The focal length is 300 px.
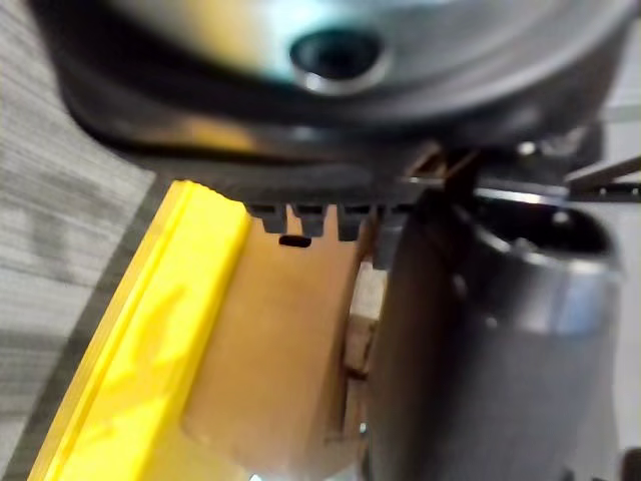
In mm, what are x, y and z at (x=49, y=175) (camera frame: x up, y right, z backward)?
(160, -533, -547)

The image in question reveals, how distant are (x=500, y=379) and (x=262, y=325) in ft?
1.818

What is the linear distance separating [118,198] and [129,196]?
0.076 feet

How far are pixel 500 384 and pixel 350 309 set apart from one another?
1.564 ft

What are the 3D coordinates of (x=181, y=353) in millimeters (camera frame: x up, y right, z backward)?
(-187, -308, -604)

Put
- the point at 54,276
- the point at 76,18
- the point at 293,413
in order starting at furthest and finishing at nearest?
the point at 54,276, the point at 293,413, the point at 76,18

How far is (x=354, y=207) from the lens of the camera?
0.093 metres

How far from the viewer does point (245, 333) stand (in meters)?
0.583

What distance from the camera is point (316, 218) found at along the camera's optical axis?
0.128 metres

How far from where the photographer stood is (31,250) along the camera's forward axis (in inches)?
21.19

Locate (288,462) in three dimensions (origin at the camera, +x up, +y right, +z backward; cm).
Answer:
(-31.2, -7.0, -46.3)

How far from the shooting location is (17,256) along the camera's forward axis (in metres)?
0.522

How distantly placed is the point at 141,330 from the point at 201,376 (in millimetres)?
151

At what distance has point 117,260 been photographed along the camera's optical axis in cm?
66.7

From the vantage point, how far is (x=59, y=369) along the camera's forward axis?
23.51 inches

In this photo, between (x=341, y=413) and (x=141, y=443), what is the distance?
0.381 meters

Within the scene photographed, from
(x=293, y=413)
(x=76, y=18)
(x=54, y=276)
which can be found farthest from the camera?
(x=54, y=276)

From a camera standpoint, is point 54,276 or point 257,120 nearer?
point 257,120

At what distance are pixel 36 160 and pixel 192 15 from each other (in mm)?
733

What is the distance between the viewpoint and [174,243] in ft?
1.878

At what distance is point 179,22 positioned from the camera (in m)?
0.038

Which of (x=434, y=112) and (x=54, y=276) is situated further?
(x=54, y=276)

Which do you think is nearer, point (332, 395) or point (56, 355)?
point (332, 395)
